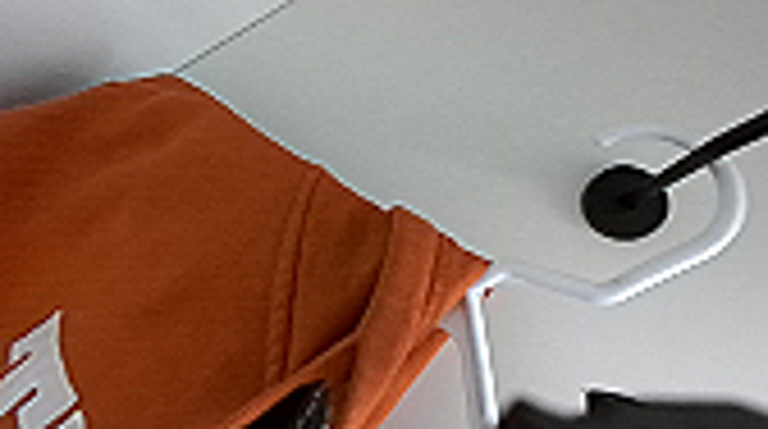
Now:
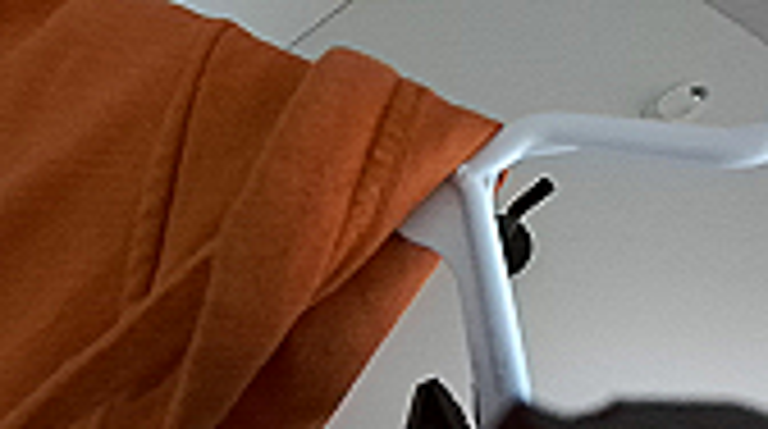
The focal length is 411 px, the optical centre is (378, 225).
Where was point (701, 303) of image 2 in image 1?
out of view
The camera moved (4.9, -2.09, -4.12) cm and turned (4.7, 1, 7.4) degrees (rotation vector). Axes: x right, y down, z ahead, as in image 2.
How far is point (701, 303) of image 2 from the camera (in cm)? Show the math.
Match in image 1: out of view, so can't triangulate
Estimated depth: about 26.3 cm
